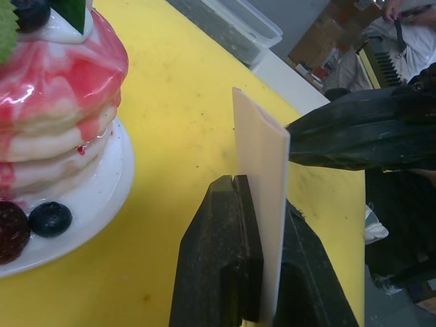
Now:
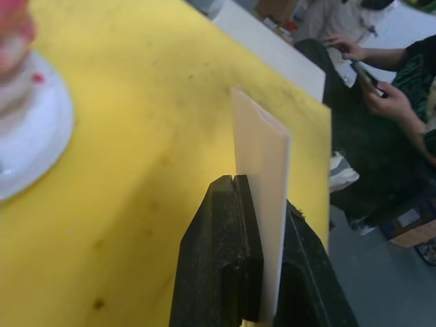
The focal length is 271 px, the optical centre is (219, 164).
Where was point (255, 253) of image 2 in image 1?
on the gripper
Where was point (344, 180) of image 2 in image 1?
[372, 235]
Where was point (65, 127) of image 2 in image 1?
[126, 177]
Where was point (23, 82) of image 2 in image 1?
[103, 139]
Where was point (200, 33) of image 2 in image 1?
[243, 85]
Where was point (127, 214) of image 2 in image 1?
[174, 267]
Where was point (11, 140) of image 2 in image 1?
[84, 189]
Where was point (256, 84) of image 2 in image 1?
hidden
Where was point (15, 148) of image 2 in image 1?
[86, 197]
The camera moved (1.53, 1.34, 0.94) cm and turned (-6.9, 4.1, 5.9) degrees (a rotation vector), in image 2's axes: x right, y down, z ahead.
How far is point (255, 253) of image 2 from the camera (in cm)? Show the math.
Match in image 1: it moves with the camera, so can't triangulate
Depth by eye ~ 6.1 cm
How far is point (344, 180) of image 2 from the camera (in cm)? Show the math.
Match in image 1: (372, 235)
Lens distortion: small
With the camera's turn undone = (372, 235) rotated by (6.9, -4.1, -5.9) degrees = (349, 185)
Disparity in x = 349 - 344 = 5 px, too small to triangulate
Depth by eye ~ 73.7 cm
